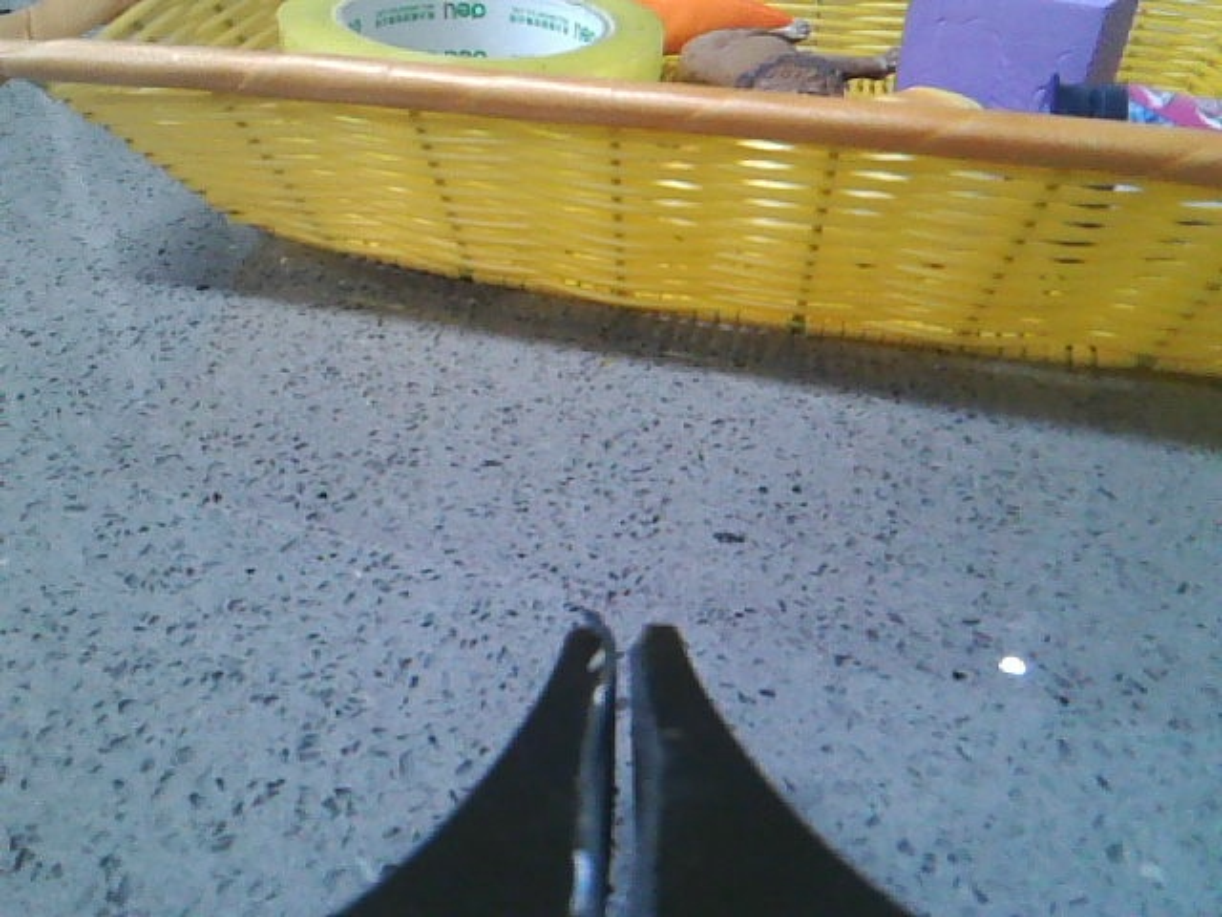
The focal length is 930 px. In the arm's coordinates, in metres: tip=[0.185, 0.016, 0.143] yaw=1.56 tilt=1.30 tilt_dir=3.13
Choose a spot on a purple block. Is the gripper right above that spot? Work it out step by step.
Purple block: pixel (995, 52)
Where the gripper would land: (622, 858)
Error right in the picture ≈ 0.126 m
Error up in the picture ≈ 0.244 m
Picture right, in the arm's axes = (cos(yaw), sin(yaw)) = (cos(1.56), sin(1.56)) = (0.011, 1.000)
Picture up, in the arm's axes = (-sin(yaw), cos(yaw)) = (-1.000, 0.011)
Move = error right × picture right + error up × picture up = 0.126 × (0.011, 1.000) + 0.244 × (-1.000, 0.011) = (-0.243, 0.129) m
New position = tip + move = (0.185, 0.016) + (-0.243, 0.129) = (-0.058, 0.145) m
Length of the move = √((-0.243)² + 0.129²) = 0.275 m
Lined up (within 0.02 m)? 0.275 ≥ 0.02, so no
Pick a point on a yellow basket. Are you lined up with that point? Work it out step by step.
Yellow basket: pixel (1033, 237)
Where the gripper would land: (622, 858)
Error right in the picture ≈ 0.088 m
Error up in the picture ≈ 0.106 m
Picture right, in the arm's axes = (cos(yaw), sin(yaw)) = (cos(1.56), sin(1.56)) = (0.011, 1.000)
Picture up, in the arm's axes = (-sin(yaw), cos(yaw)) = (-1.000, 0.011)
Move = error right × picture right + error up × picture up = 0.088 × (0.011, 1.000) + 0.106 × (-1.000, 0.011) = (-0.105, 0.089) m
New position = tip + move = (0.185, 0.016) + (-0.105, 0.089) = (0.080, 0.105) m
Length of the move = √((-0.105)² + 0.089²) = 0.138 m
Lined up (within 0.02 m)? 0.138 ≥ 0.02, so no
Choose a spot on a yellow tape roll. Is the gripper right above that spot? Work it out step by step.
Yellow tape roll: pixel (527, 37)
Where the gripper would land: (622, 858)
Error right in the picture ≈ -0.027 m
Error up in the picture ≈ 0.260 m
Picture right, in the arm's axes = (cos(yaw), sin(yaw)) = (cos(1.56), sin(1.56)) = (0.011, 1.000)
Picture up, in the arm's axes = (-sin(yaw), cos(yaw)) = (-1.000, 0.011)
Move = error right × picture right + error up × picture up = -0.027 × (0.011, 1.000) + 0.260 × (-1.000, 0.011) = (-0.260, -0.024) m
New position = tip + move = (0.185, 0.016) + (-0.260, -0.024) = (-0.075, -0.008) m
Length of the move = √((-0.260)² + (-0.024)²) = 0.261 m
Lined up (within 0.02 m)? 0.261 ≥ 0.02, so no
